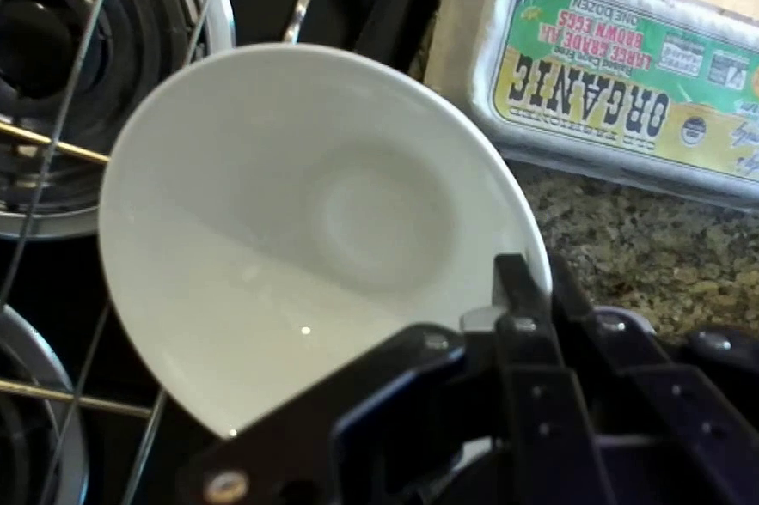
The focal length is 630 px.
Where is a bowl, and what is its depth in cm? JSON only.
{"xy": [263, 235], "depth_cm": 19.9}
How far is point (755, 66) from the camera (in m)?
0.342
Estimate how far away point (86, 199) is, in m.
0.304
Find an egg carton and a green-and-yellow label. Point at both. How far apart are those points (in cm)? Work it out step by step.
Egg carton: at (473, 37), depth: about 30.4 cm
Green-and-yellow label: at (685, 102), depth: about 33.4 cm
Difference in the image plane: about 11.8 cm
Depth difference = 33.4 - 30.4 = 3.0 cm
Total distance = sqrt(difference in the image plane^2 + depth difference^2) = sqrt(11.8^2 + 3.0^2) = 12.2 cm
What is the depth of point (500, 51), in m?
0.303
